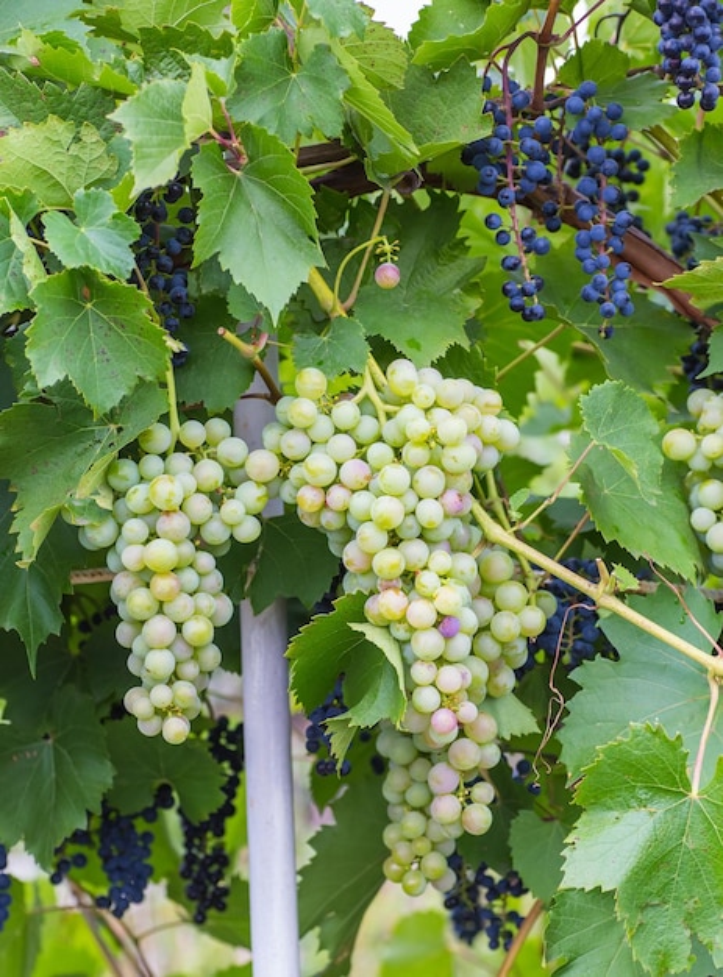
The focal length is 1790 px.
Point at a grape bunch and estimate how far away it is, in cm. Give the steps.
Position in the image: (417, 579)
Opposite edges: (380, 373), (450, 884)
Apparent span = sqrt((450 - 380)**2 + (884 - 373)**2) = 516 px
True span ~ 24.4 cm
Depth = focal length * true span / apparent span = 1790 * 24.4 / 516 = 84.6 cm
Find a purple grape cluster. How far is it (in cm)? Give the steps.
Position in the image: (594, 188)
Opposite edges: (516, 85), (603, 334)
Apparent span = sqrt((603 - 516)**2 + (334 - 85)**2) = 264 px
True span ~ 14.0 cm
Depth = focal length * true span / apparent span = 1790 * 14.0 / 264 = 94.9 cm
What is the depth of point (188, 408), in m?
0.91
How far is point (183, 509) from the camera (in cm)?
84.7
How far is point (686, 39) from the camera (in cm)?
91.4
